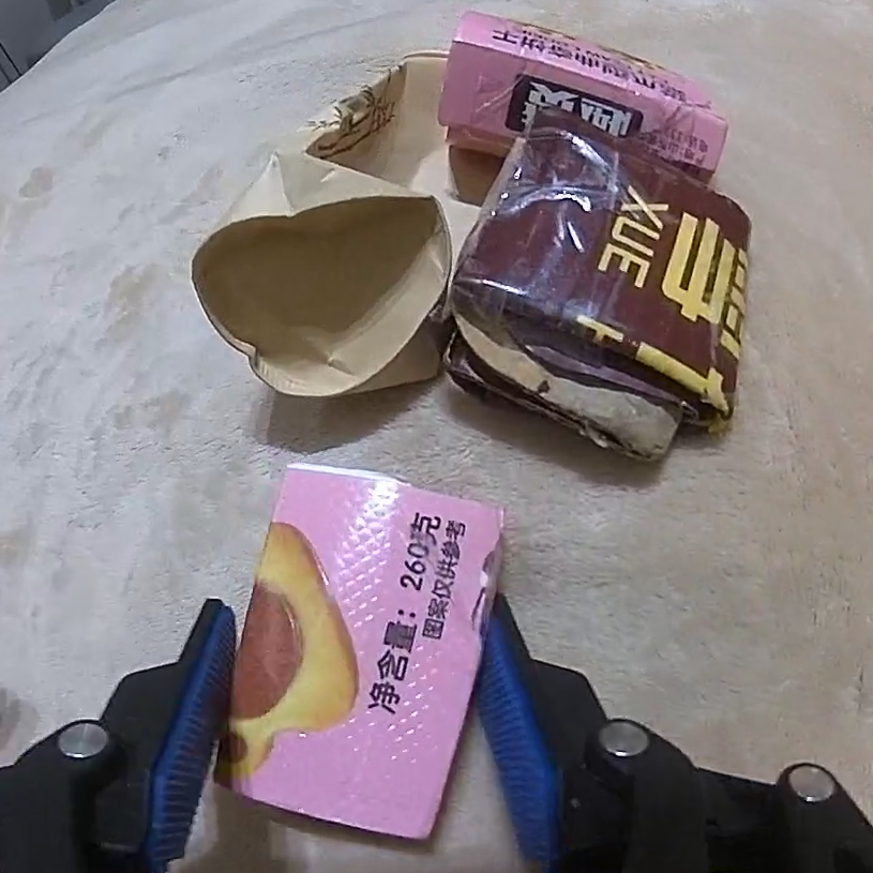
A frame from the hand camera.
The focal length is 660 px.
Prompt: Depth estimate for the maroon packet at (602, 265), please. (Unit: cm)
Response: around 10.7 centimetres

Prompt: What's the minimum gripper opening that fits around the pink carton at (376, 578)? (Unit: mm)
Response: around 40 millimetres

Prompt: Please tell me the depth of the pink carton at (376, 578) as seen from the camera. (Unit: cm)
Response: around 10.9 centimetres

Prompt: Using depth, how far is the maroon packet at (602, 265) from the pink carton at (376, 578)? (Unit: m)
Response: around 0.068 metres

